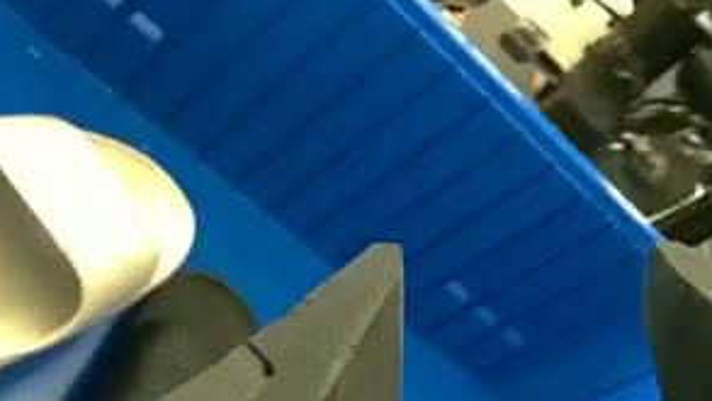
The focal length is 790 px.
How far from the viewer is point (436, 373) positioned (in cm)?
63.3

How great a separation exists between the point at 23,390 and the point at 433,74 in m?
0.29

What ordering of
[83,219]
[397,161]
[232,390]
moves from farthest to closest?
[397,161], [83,219], [232,390]

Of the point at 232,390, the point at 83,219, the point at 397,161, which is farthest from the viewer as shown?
the point at 397,161

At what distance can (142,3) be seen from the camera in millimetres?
521

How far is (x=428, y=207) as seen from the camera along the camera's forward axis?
22.34 inches

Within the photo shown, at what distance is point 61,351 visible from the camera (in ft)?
1.46

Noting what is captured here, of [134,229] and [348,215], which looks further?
[348,215]

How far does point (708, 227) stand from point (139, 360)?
21.58 inches

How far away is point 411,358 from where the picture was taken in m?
0.62

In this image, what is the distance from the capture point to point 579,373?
0.60 m

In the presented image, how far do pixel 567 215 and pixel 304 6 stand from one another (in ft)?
0.75

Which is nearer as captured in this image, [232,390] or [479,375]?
[232,390]

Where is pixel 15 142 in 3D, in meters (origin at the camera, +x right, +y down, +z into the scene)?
(-0.139, -0.025, 0.347)

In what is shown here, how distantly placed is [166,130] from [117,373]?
20.7 centimetres

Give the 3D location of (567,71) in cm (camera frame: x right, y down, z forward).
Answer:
(18.8, -11.4, 67.6)

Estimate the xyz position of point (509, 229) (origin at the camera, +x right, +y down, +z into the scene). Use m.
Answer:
(0.112, 0.021, 0.563)

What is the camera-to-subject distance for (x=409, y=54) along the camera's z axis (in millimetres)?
498

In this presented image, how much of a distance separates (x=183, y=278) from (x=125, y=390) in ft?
0.28

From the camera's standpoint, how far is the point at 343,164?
0.56 m

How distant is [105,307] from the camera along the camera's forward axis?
357 millimetres

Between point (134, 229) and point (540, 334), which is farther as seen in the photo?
point (540, 334)

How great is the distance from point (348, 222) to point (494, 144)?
5.12 inches
